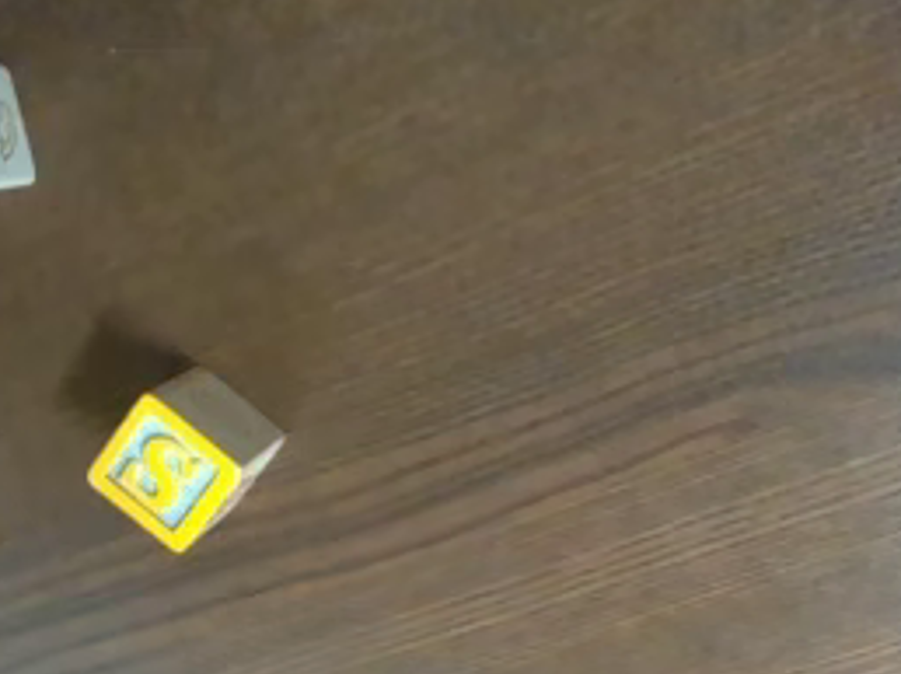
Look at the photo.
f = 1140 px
Is the breadth of the yellow block near (x=162, y=473) smaller than 0.07 meters?
(1) No
(2) Yes
Answer: 2
Give me the depth of the yellow block near (x=162, y=473).
(1) 0.279 meters
(2) 0.395 meters
Answer: 1
